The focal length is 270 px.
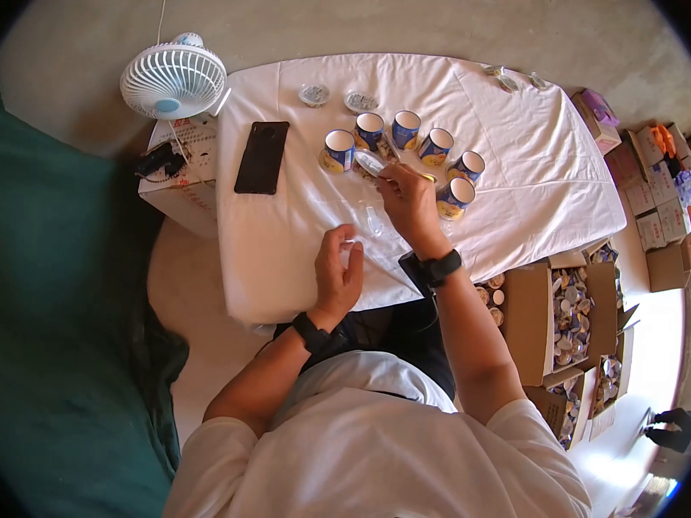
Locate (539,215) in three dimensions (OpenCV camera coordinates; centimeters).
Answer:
(43.1, -9.7, 46.9)

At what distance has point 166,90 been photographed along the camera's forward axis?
303mm

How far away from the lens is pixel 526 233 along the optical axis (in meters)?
0.449

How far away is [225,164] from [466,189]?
0.434m

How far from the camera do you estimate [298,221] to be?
0.426 m

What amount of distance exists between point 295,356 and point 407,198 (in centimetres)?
24.6

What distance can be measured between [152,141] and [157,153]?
9.0 cm

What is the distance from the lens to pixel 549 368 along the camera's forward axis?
2.360 feet

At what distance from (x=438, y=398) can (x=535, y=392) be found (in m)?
0.799

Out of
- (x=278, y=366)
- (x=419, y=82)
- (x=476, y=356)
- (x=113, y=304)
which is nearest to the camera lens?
(x=476, y=356)

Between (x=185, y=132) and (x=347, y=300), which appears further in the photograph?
(x=185, y=132)

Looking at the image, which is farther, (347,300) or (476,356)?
(347,300)

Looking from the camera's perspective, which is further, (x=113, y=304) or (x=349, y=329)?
(x=113, y=304)

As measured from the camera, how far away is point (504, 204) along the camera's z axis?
18.51 inches

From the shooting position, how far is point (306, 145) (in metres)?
0.453

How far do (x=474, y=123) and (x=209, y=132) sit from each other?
2.082 ft

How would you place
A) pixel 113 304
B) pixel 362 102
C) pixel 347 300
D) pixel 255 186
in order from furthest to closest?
1. pixel 113 304
2. pixel 362 102
3. pixel 255 186
4. pixel 347 300

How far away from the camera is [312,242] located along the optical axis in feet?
1.379

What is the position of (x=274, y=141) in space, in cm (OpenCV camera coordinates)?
(-13.2, -21.9, 44.8)

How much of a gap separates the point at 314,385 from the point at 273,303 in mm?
148

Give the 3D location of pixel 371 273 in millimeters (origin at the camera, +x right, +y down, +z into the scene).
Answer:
(41, 23, 421)

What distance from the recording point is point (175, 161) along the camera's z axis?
49.5cm

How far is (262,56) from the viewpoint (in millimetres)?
491
